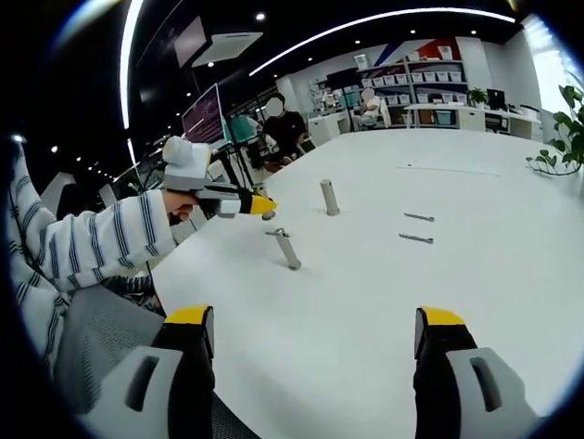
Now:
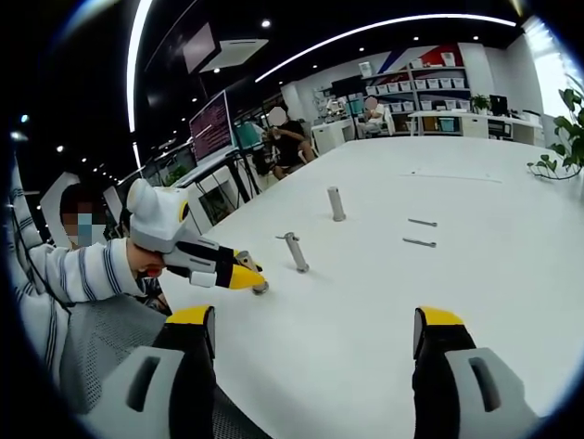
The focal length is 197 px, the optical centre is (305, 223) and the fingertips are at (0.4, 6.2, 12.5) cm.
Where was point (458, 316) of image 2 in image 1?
[459, 315]
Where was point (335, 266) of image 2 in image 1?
[328, 263]
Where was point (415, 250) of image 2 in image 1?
[411, 246]
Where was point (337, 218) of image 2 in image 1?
[331, 212]
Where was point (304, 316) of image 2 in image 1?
[297, 316]
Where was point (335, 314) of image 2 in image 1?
[328, 313]
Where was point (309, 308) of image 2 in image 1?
[301, 307]
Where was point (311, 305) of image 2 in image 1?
[303, 304]
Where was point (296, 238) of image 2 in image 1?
[286, 235]
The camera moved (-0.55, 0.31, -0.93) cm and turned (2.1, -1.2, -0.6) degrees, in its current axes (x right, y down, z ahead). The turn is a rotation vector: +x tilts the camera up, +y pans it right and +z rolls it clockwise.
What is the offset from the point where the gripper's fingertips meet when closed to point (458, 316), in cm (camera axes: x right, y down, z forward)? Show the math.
Same point in image 1: (459, 315)
Lens distortion: noticeable, but triangulation still works here
With the camera's turn undone = (459, 315) rotated by (-2.1, 1.2, 0.6) degrees = (468, 327)
Parallax in y = 327 - 316 = 11 px
Pixels from centre = 327 - 223 = 104 px
Depth = (focal length * move down - pixels from centre * move ahead) / parallax = (197 * 0.31 - 104 * (-0.93)) / 11 = (61.07 - (-96.72)) / 11 = 157.79 / 11 = 14.3 cm
Right of the camera ≈ 16.2 cm
Down from the camera ≈ 9.8 cm
From the fingertips = (right, down, depth) - fingertips = (16.2, 9.8, 14.3) - (0.4, 6.2, 12.5) = (15.8, 3.6, 1.8) cm
Between the fingers? no
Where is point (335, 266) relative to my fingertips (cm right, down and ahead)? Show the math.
Same point in image 1: (328, 263)
Lens distortion: small
With the camera's turn undone = (328, 263) rotated by (-2.1, 1.2, 0.6) degrees = (332, 271)
Parallax in y = 271 - 266 = 5 px, too small to triangulate
Depth by eye ≈ 26.7 cm
Right of the camera ≈ 4.2 cm
Down from the camera ≈ 6.1 cm
From the fingertips = (right, down, depth) - fingertips = (4.2, 6.1, 26.7) - (0.4, 6.2, 12.5) = (3.8, -0.1, 14.2) cm
Between the fingers? no
